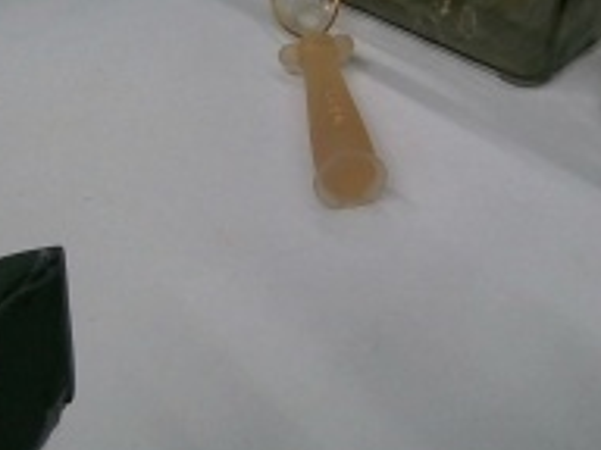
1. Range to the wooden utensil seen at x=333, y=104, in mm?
Looks like 210mm.
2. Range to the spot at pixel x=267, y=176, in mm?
Looks like 211mm.
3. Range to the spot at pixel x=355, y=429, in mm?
Looks like 150mm.
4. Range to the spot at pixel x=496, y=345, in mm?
Looks like 162mm.
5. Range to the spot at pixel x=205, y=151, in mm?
Looks like 222mm.
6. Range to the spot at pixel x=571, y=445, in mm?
Looks like 143mm.
